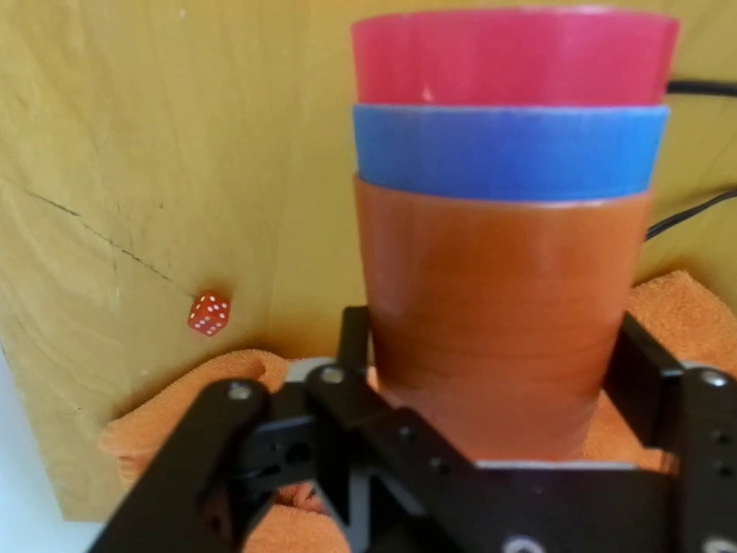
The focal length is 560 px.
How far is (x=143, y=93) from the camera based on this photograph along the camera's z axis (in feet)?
0.731

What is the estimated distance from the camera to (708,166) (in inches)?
10.04

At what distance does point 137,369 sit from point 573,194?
30.5 centimetres

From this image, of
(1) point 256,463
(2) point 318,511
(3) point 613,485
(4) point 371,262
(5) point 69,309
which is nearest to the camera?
(3) point 613,485

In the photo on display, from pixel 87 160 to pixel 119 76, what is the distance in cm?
4.4

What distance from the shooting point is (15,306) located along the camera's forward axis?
0.988ft

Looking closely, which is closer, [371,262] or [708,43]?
[371,262]

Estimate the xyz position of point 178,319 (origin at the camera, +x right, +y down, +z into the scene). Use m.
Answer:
(-0.105, 0.024, 0.313)

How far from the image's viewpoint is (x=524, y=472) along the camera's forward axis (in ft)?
0.310

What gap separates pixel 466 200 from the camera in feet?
0.356

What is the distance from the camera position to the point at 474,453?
0.455 feet

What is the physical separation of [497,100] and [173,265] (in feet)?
0.736

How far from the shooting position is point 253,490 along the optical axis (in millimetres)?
114

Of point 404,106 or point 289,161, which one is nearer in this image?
point 404,106

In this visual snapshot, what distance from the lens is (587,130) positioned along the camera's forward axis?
10.0cm

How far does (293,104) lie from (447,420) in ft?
0.483

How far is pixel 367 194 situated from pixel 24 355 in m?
0.290

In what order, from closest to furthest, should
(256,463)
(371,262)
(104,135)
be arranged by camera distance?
(256,463), (371,262), (104,135)

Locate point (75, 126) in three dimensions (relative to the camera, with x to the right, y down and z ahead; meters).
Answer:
(-0.119, -0.061, 0.232)

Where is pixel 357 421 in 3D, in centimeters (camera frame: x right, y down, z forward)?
(-0.2, 2.6, 9.9)

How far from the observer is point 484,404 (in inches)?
5.15

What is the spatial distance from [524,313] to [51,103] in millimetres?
205

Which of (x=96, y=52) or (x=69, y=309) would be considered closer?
(x=96, y=52)
